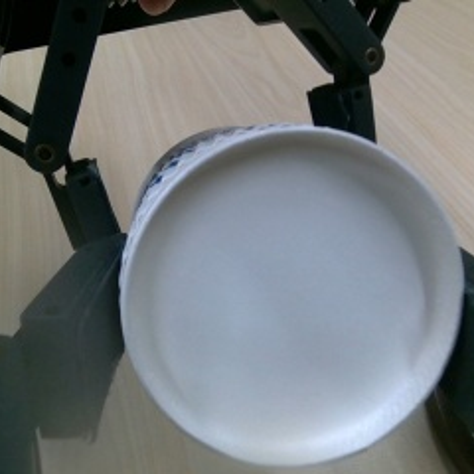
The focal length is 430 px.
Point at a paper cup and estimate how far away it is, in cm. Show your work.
Location: (293, 271)
Endpoints: (121, 296), (461, 296)
Apparent size = 461 - 121 = 340 px
Physical size: about 5.8 cm
Depth = focal length * physical size / apparent size = 430 * 5.8 / 340 = 7.3 cm
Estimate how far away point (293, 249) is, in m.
0.074
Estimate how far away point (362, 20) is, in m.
0.120
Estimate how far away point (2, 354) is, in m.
0.062
